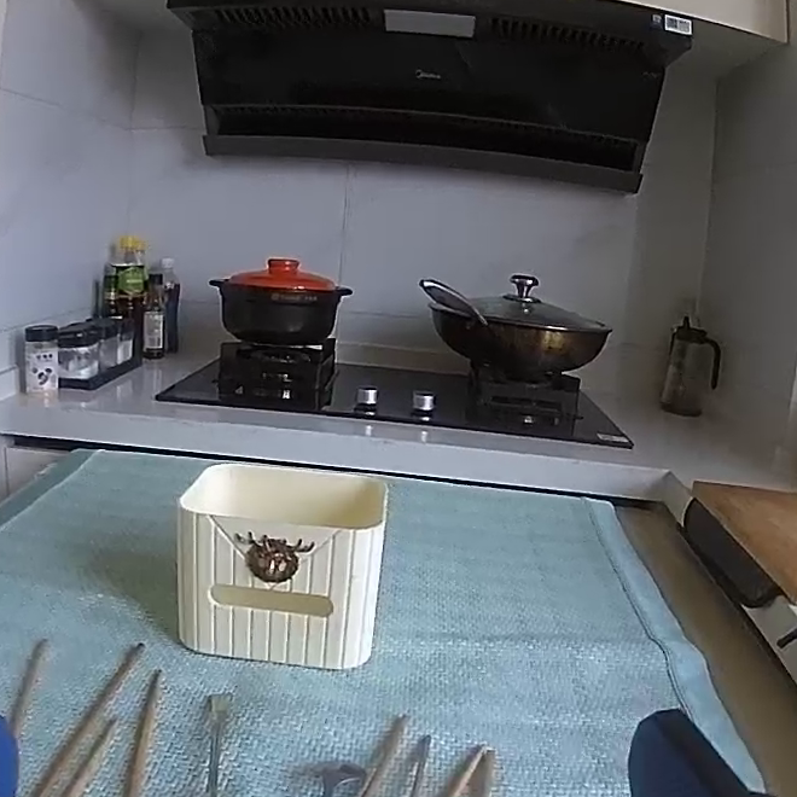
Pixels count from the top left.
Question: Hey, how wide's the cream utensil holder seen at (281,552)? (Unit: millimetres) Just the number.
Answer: 155

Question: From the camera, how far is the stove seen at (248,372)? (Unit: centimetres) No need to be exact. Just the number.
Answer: 125

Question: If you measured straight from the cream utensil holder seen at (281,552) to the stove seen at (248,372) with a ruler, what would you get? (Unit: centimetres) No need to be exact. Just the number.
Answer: 75

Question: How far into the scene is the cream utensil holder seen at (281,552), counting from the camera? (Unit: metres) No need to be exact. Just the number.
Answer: 0.55

